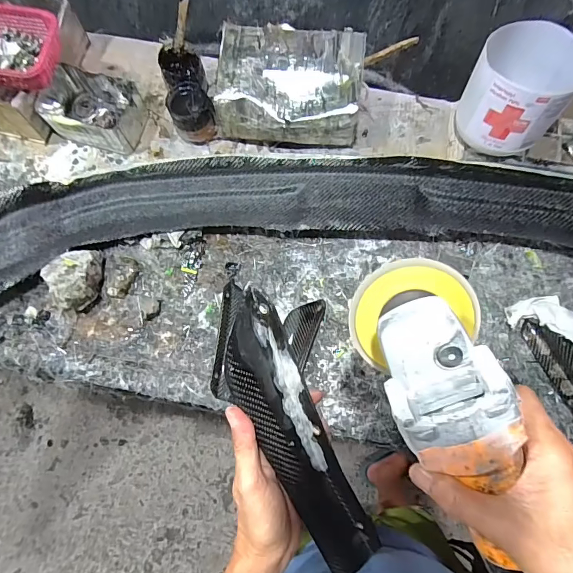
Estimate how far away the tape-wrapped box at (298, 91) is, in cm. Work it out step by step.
Edges: (215, 82), (363, 82)
True span ~ 25.5 cm
Span in the image = 363 - 215 = 148 px
Focal length ~ 390 px
Distance from the camera = focal length * true span / span in the image = 390 * 25.5 / 148 = 67.2 cm
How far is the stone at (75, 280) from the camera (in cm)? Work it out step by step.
Edges: (40, 275), (103, 275)
True span ~ 9.9 cm
Span in the image = 103 - 40 = 63 px
Distance from the camera = focal length * true span / span in the image = 390 * 9.9 / 63 = 61.3 cm
